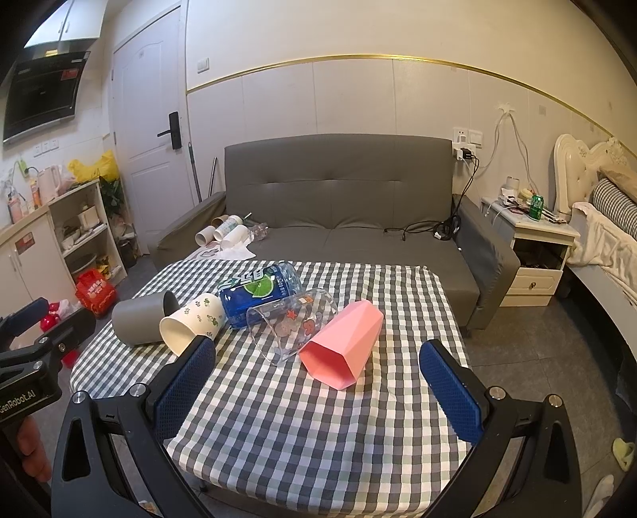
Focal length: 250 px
To pick up the pink faceted cup near 342,343, how wide is it across?
[A] 5.7 cm
[B] 8.1 cm
A
Camera-to-blue-labelled bottle near 257,291 range?
[A] 63.1 cm
[B] 128.0 cm
[C] 31.1 cm
[D] 259.5 cm
C
Who is nearer to the camera, the pink faceted cup near 342,343 or the grey cup near 137,321?
[A] the grey cup
[B] the pink faceted cup
B
